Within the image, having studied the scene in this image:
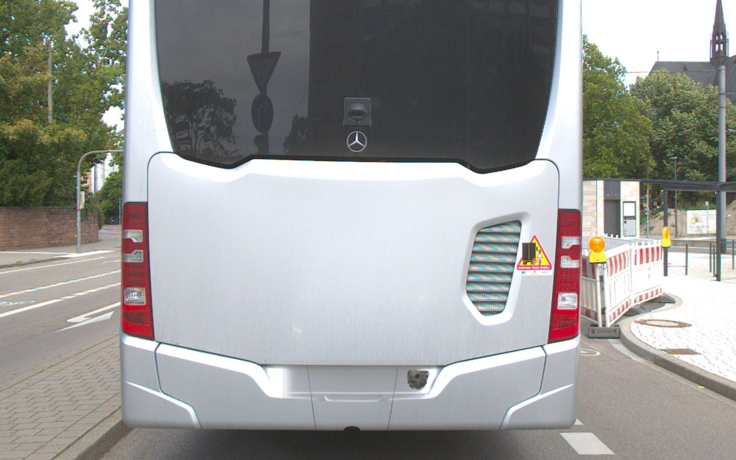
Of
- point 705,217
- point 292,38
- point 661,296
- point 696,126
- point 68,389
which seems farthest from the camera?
point 696,126

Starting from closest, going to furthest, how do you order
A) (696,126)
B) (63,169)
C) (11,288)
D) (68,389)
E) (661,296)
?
(68,389)
(661,296)
(11,288)
(63,169)
(696,126)

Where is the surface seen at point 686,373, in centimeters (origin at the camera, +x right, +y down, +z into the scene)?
(325, 140, 738)

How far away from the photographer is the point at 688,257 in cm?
2624

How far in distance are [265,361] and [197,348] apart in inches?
14.1

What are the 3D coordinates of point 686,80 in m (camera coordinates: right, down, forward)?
(33.50, -14.99, 75.79)

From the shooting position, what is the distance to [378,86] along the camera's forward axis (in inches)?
149

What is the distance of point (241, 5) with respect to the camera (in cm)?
380

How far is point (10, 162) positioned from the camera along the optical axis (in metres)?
42.6

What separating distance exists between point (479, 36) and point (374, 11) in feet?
1.90

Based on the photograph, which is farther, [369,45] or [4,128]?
[4,128]

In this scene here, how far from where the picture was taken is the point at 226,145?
3.76m

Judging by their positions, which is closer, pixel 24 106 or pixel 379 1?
pixel 379 1

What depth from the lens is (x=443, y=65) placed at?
3.77 m

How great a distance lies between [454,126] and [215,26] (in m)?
1.33

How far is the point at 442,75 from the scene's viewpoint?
381 centimetres

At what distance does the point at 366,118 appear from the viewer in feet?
12.4

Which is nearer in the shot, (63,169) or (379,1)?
(379,1)

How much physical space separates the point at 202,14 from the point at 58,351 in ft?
20.6

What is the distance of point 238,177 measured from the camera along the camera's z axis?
12.5 feet

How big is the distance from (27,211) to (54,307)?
31.8 meters

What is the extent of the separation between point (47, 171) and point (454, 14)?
4322 cm

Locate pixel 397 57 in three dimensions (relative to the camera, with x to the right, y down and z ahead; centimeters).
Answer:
(15, -85, 379)
